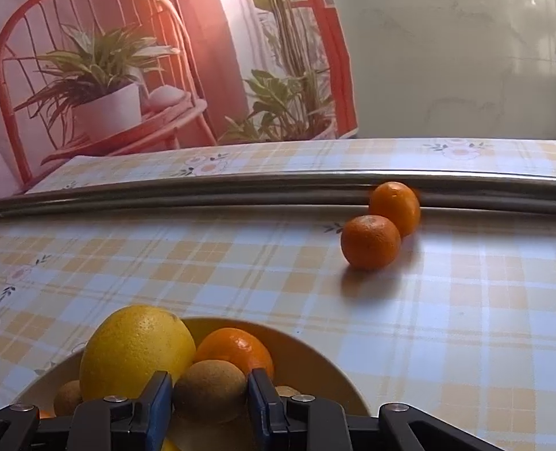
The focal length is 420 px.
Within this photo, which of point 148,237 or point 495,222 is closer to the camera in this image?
point 495,222

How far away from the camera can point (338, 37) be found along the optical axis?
1.13m

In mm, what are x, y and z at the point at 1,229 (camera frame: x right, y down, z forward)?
(-350, -3, 468)

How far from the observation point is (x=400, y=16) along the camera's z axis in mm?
1170

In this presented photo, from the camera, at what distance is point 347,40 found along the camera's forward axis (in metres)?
1.24

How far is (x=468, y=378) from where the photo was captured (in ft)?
0.62

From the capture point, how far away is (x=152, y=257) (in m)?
0.34

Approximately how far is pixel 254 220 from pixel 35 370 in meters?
0.21

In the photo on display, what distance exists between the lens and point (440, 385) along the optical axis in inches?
7.43

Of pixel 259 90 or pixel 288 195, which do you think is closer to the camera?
pixel 288 195

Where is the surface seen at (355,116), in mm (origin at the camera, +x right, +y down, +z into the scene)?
(243, -335, 1274)

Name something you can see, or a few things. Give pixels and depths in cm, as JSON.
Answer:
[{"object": "white bowl", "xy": [321, 360], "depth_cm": 18.2}]

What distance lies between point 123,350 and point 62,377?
0.07 metres

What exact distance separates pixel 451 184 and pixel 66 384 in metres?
0.28

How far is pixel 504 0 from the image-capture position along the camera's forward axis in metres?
1.04

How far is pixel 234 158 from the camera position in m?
0.48

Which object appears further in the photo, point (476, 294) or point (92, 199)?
point (92, 199)

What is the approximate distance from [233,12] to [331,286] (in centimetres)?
83.2
